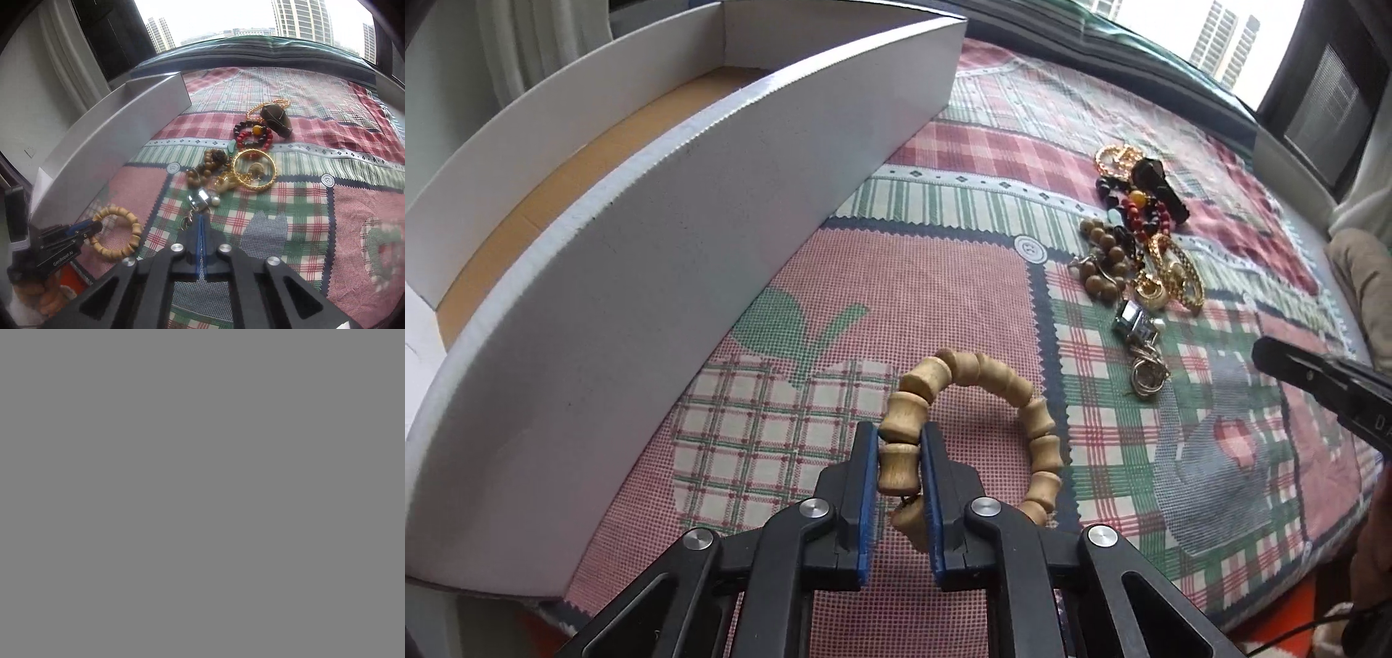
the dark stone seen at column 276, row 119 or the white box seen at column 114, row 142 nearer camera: The dark stone.
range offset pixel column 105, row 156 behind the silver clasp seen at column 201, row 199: 0.058 m.
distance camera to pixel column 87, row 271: 0.175 m.
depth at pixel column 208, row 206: 0.207 m.
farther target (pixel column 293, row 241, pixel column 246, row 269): Pixel column 293, row 241.
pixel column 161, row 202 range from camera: 0.230 m.
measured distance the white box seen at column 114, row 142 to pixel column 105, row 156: 0.034 m.
